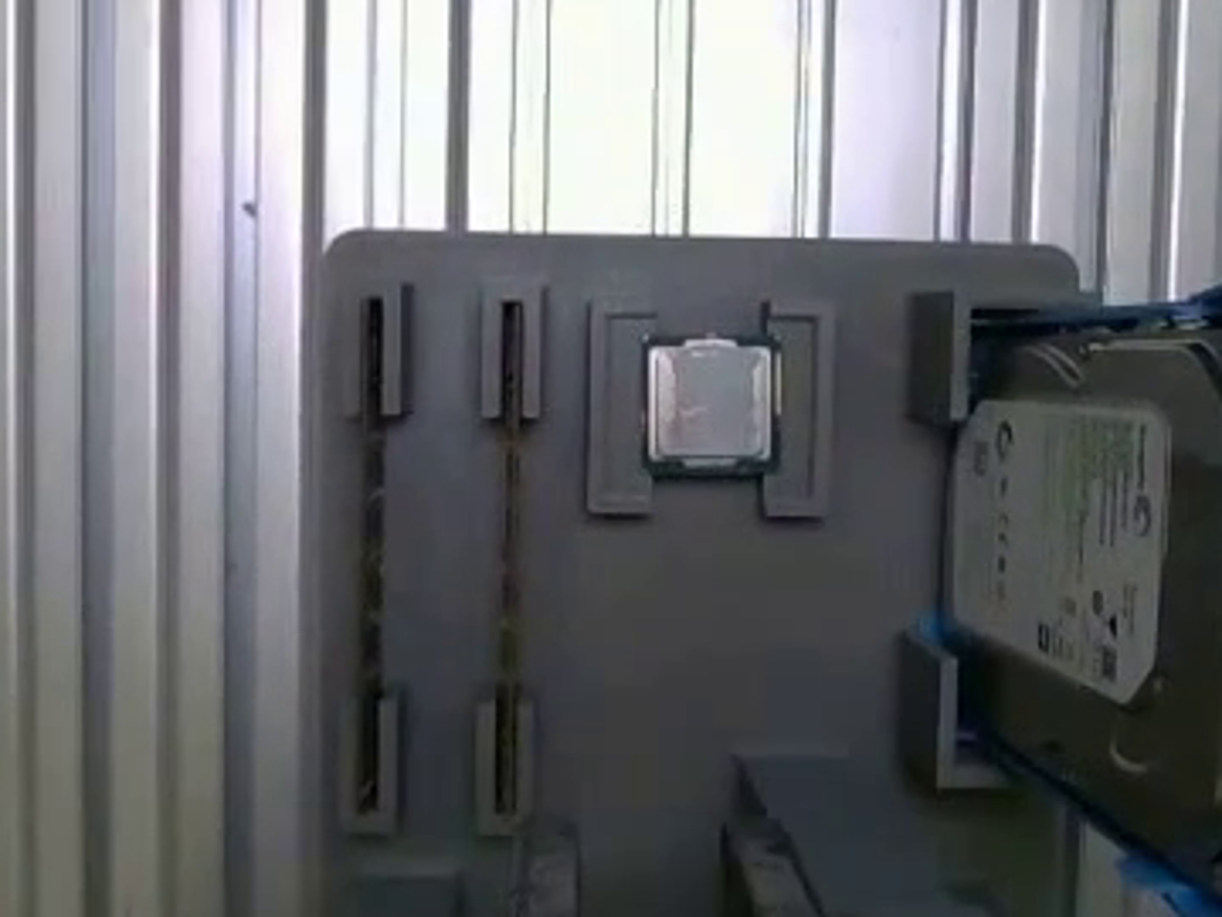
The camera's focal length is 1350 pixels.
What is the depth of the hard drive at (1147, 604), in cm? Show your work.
True size ≈ 10.3 cm
Edges: (1123, 843), (1177, 326)
Apparent size = √((1177 − 1123)² + (843 − 326)²) = 520 px
Depth = focal length × true size ÷ apparent size = 1350 × 10.3 ÷ 520 = 26.7 cm
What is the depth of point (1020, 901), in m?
0.382
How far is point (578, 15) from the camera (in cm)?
36.9
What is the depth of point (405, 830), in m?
0.373
